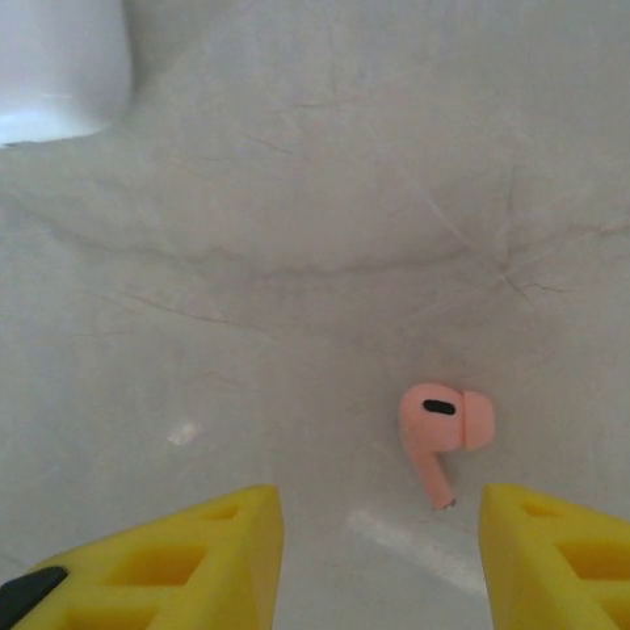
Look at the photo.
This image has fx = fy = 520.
**Question:** How far to go forward till I'm level with the small white pebble-shaped case at (x=42, y=64) (mm)?
**Answer:** 52

**Question:** how far is the hand from the earbud at (x=442, y=419) at the finger tips
Measure in mm.
**Answer:** 29

**Question:** To point the jaws dead-on at the small white pebble-shaped case at (x=42, y=64), how much should they move horizontally and vertically in the gripper's own frame (mm)?
**Answer:** 71 to the left, then 73 up

